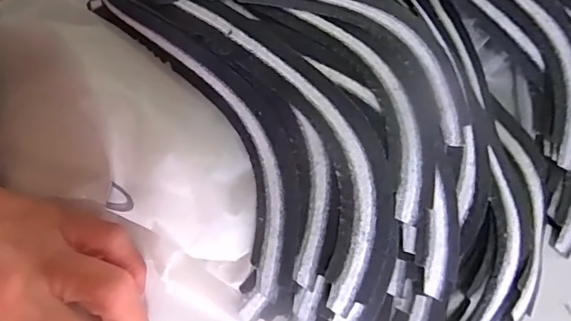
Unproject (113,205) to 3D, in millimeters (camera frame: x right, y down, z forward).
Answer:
(-66, 17, 163)

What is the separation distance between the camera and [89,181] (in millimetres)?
185

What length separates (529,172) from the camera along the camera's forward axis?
214 millimetres

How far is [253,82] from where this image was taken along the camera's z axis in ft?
0.584

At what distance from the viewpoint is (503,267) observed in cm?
19.1

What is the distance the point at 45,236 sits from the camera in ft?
0.569

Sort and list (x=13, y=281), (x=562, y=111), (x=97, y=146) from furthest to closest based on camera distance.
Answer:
(x=562, y=111)
(x=97, y=146)
(x=13, y=281)

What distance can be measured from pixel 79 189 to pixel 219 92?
0.075 m

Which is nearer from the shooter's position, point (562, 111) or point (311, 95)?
point (311, 95)

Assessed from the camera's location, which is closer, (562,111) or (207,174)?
(207,174)

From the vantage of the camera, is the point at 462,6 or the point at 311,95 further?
the point at 462,6

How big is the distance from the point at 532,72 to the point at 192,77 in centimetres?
15.7

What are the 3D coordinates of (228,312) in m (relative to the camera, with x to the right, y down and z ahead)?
(-0.025, 0.065, 0.193)

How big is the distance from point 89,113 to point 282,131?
0.083 metres

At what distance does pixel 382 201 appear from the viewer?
167 millimetres

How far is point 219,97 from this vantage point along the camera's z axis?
0.611 feet

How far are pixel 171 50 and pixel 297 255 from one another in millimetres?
104

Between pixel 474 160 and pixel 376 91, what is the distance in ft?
0.168

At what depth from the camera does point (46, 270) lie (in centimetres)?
16.2

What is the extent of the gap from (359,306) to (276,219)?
0.139 feet

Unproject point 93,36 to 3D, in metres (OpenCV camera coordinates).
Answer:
(-0.092, -0.059, 0.200)

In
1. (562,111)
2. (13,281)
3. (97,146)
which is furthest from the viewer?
(562,111)

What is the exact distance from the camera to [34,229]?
174mm
